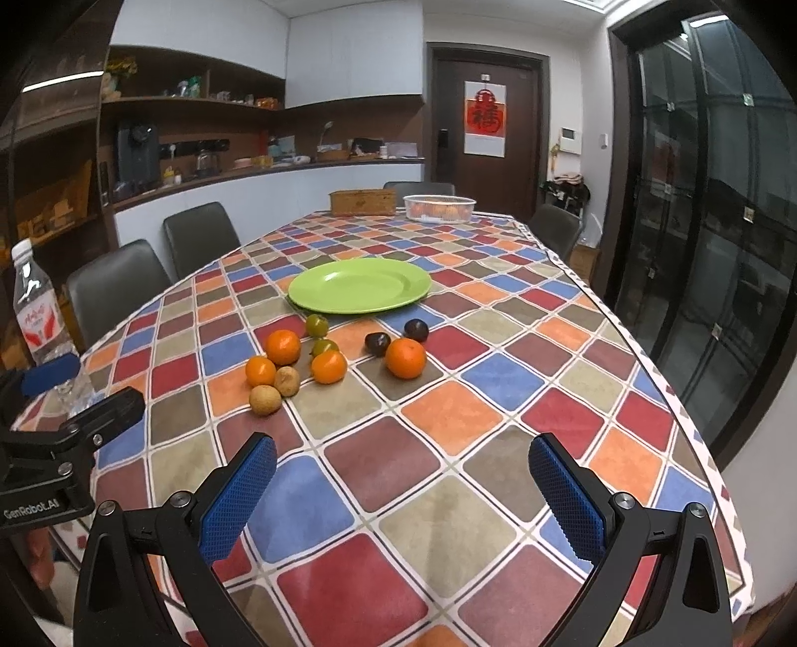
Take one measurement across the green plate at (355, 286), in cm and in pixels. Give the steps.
True span ≈ 21.4 cm
Edge pixels: (289, 289), (431, 282)
Span in pixels = √((431 − 289)² + (289 − 282)²) = 142 px
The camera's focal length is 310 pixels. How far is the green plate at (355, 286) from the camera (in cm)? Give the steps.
Depth = focal length × true span / span in pixels = 310 × 21.4 / 142 = 46.7 cm
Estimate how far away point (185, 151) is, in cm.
118.1
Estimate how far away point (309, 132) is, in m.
1.974
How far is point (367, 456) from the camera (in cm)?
21.8
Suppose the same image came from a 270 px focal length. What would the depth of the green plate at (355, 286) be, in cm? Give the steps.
Depth = focal length × true span / span in pixels = 270 × 21.4 / 142 = 40.7 cm
